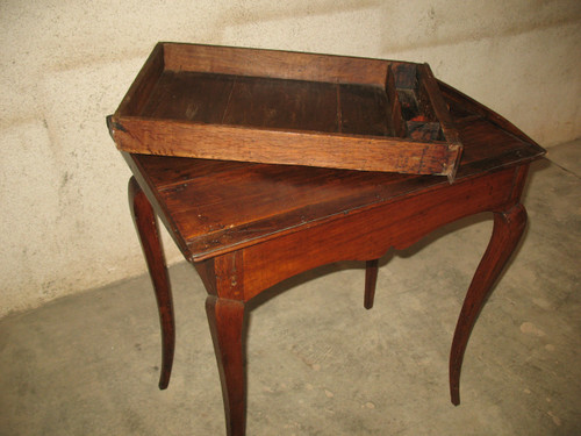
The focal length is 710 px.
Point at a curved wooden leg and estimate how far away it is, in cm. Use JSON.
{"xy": [155, 272], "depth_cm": 151.2}
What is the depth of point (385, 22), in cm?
193.9
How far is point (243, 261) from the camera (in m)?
1.13
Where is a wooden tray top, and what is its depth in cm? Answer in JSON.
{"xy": [287, 109], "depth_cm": 134.5}
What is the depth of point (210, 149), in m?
1.17
